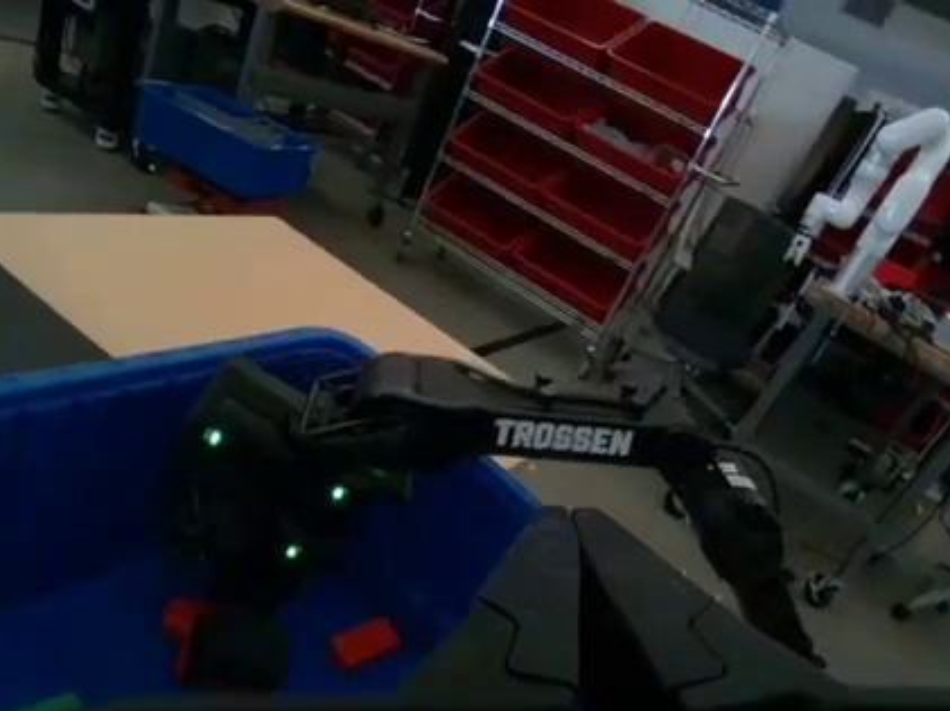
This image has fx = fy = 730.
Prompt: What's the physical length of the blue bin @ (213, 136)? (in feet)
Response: 2.3 ft.

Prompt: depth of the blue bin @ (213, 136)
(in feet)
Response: 9.0 ft.

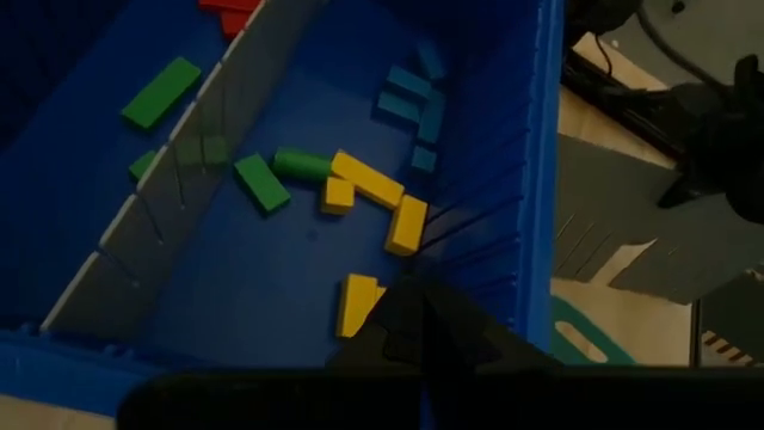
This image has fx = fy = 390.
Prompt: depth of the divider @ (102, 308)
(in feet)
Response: 0.7 ft.

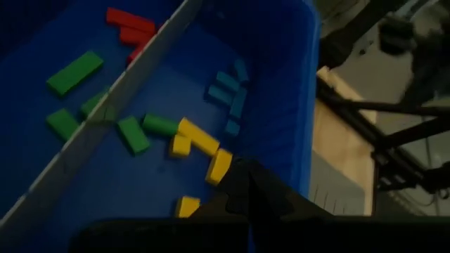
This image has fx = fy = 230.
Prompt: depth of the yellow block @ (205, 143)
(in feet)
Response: 1.4 ft.

